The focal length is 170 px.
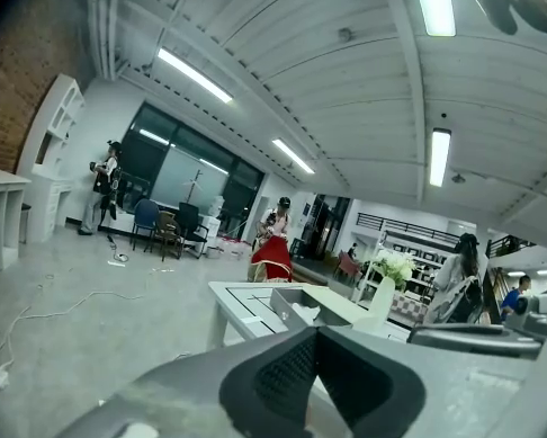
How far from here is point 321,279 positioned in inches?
161.20

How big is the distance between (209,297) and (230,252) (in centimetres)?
205.9

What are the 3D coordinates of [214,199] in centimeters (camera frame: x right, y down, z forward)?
(-137.6, -45.4, 400.9)

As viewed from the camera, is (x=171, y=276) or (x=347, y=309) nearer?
(x=347, y=309)

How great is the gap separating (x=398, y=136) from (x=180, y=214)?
384.8 centimetres

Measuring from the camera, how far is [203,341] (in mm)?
1134

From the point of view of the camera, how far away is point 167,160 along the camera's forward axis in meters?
3.43

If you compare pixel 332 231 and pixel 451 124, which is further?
pixel 332 231

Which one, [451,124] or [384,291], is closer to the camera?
[384,291]

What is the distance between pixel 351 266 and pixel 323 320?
15.883 feet

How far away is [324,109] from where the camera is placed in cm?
218.1

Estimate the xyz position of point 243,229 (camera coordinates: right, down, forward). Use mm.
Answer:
(-820, 270, 4718)

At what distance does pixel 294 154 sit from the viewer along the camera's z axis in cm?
316.0

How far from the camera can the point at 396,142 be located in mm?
1995

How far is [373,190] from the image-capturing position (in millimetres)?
3747

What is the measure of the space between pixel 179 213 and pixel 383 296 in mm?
3504

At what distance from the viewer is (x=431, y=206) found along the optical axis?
8.622 feet

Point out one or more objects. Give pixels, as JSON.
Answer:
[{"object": "box", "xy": [299, 306]}]
